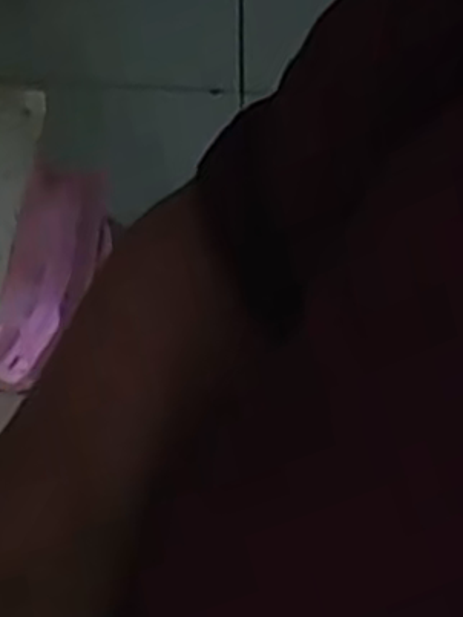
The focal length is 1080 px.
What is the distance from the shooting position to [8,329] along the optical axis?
0.841 meters

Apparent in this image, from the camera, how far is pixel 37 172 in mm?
871

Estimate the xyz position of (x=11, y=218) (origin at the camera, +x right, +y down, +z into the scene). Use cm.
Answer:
(-16.9, -6.9, 82.5)

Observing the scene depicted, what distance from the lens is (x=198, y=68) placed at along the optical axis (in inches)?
67.70

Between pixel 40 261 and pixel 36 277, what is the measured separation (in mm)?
15

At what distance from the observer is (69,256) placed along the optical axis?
883 millimetres

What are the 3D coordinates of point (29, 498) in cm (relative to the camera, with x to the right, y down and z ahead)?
(-6.5, 6.1, 34.1)

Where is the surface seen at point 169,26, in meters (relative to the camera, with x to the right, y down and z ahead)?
(-0.098, -0.429, 1.702)

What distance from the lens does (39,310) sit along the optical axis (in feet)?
2.780

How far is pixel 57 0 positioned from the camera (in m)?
1.675

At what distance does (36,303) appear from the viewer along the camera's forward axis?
0.846m

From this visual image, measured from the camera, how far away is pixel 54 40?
1635 mm

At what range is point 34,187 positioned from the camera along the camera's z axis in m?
0.870
